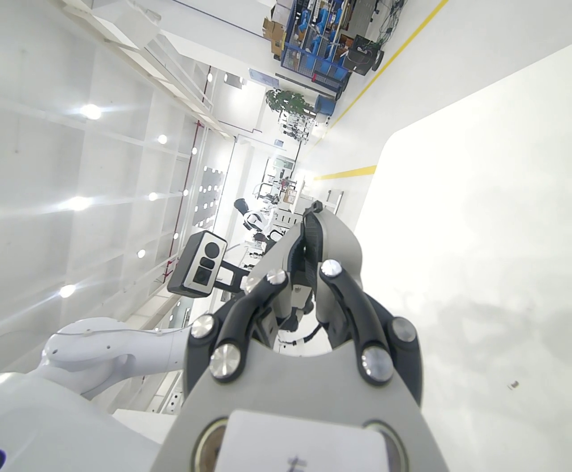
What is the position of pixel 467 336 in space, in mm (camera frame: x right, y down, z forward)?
(207, 146, 252)

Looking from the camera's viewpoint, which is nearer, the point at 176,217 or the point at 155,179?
the point at 155,179

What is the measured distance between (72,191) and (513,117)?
17.813 ft

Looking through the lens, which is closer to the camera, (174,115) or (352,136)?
(352,136)

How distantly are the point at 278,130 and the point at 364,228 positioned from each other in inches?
274.40

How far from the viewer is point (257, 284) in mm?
85

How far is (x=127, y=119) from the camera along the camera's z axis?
4238mm

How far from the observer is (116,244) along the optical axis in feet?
14.989

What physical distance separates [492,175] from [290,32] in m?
4.916

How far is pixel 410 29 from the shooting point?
221.2 centimetres

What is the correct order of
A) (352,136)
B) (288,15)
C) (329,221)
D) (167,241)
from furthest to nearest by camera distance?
(167,241) → (288,15) → (352,136) → (329,221)

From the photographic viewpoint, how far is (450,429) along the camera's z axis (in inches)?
9.43

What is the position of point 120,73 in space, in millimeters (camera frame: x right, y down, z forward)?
(-3595, -2906, 3913)

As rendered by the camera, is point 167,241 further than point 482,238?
Yes

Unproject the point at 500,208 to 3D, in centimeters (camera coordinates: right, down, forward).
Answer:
(25.6, -1.6, 25.9)

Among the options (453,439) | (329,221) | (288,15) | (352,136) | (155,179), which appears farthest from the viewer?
(155,179)

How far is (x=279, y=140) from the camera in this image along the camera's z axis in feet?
22.562

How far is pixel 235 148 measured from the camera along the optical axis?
6.913m

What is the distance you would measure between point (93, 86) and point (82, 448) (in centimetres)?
542.2

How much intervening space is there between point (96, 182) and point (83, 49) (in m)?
2.194

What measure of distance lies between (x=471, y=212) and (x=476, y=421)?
253mm

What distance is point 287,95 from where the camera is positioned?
484.5 centimetres

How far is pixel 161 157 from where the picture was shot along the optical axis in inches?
212.23
